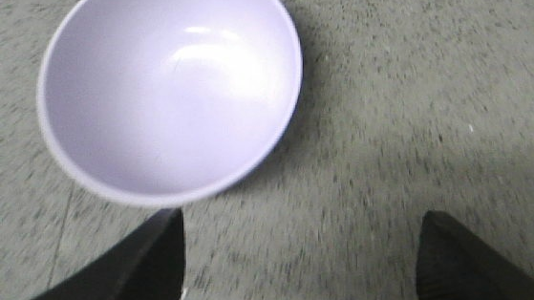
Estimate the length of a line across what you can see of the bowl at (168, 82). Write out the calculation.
True span ≈ 13.4 cm
Edges: (38, 82), (300, 82)
Span in the image = 300 - 38 = 262 px
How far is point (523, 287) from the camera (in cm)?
8.4
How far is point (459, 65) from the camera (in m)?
0.300
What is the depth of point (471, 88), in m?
0.295
